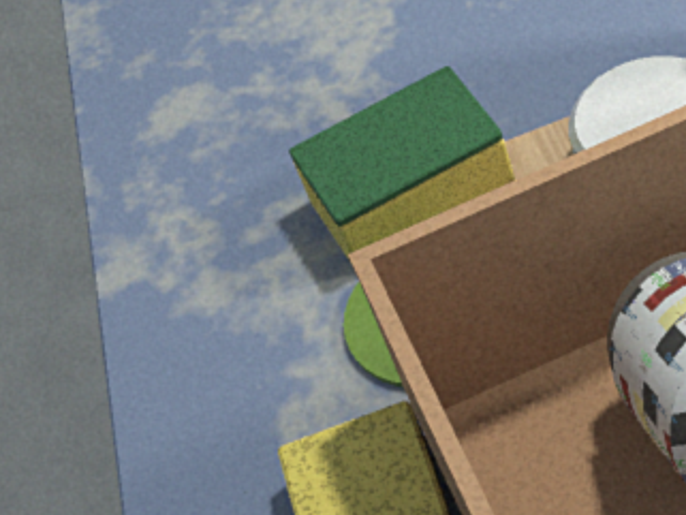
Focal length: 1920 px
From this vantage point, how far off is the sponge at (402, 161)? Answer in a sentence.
The sponge at (402, 161) sits 95.5 cm from the camera.
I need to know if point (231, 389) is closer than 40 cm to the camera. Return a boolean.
False
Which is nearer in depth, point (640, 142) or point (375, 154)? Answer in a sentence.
In the depth comparison of point (640, 142) and point (375, 154), the closer one is point (640, 142).
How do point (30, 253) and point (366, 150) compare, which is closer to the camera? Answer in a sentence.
Of point (30, 253) and point (366, 150), the shallower in depth is point (366, 150).
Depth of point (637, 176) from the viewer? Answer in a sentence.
Looking through the camera, point (637, 176) is about 83.1 cm away.
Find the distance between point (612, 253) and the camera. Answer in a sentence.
In camera coordinates, point (612, 253) has a depth of 86.1 cm.
